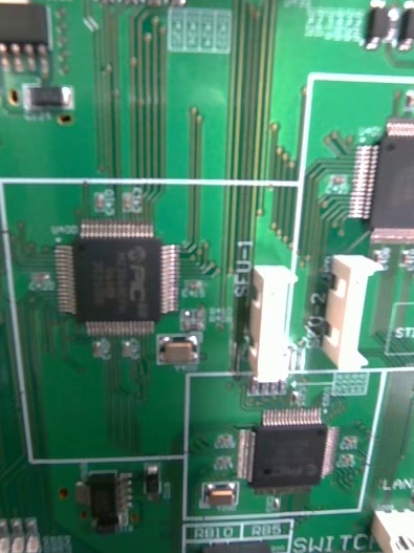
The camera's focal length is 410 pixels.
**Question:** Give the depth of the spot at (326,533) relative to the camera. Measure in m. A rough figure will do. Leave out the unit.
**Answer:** 0.06

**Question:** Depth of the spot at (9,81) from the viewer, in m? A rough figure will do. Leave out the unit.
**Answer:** 0.04

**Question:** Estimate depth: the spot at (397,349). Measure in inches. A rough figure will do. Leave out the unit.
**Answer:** 2

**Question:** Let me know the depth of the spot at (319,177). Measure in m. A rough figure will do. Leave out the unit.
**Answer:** 0.05

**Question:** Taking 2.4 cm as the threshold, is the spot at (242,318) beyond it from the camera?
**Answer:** yes

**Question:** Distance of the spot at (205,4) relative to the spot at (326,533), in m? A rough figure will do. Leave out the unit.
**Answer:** 0.07

